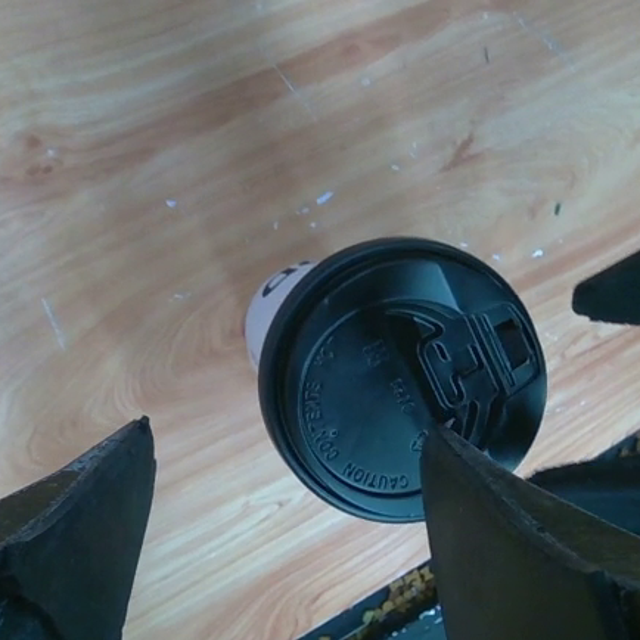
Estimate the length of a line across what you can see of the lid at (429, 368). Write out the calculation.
Actual size ≈ 8.5 cm
Edges: (267, 426), (534, 331)
Apparent size = √((534 - 267)² + (426 - 331)²) = 283 px
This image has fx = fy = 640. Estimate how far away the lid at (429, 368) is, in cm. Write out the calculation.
Depth = focal length · actual size / apparent size = 640 · 8.5 / 283 = 19.2 cm
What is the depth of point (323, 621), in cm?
35.2
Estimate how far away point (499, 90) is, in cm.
30.9
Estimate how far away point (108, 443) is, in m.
0.126
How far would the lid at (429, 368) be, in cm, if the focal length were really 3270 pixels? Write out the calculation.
Depth = focal length · actual size / apparent size = 3270 · 8.5 / 283 = 98.2 cm
